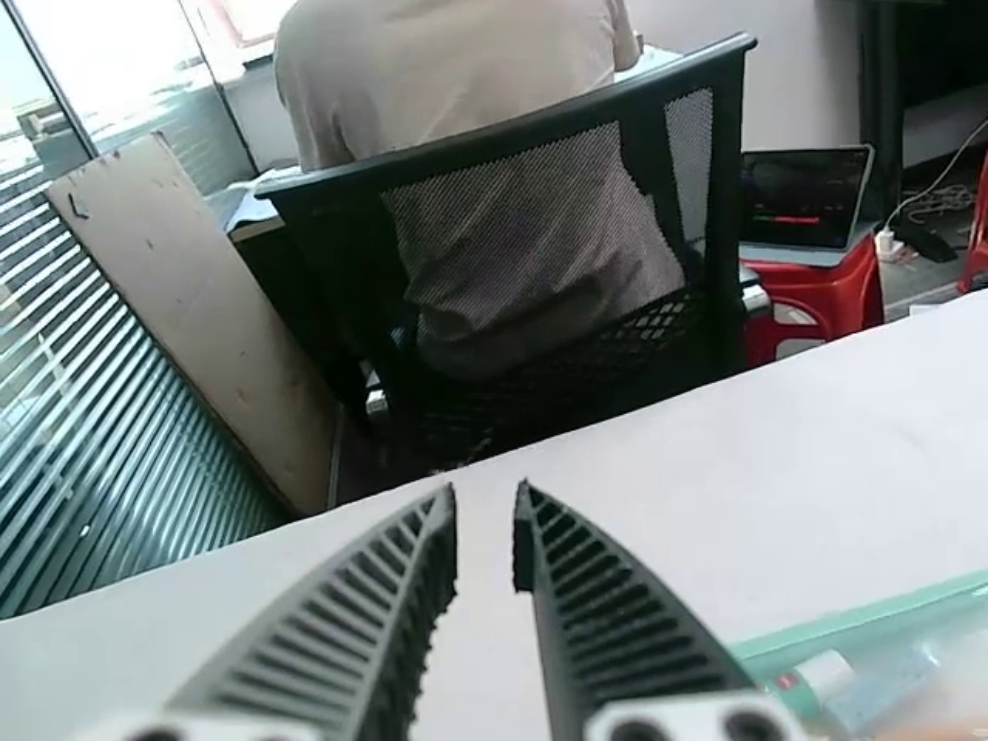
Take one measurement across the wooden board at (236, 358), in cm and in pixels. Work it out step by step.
Actual size ≈ 70.1 cm
Edges: (98, 159), (328, 490)
Apparent size = √((328 − 98)² + (490 − 159)²) = 403 px
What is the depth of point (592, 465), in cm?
48.8
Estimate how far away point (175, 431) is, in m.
1.04
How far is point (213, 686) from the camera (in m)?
0.08
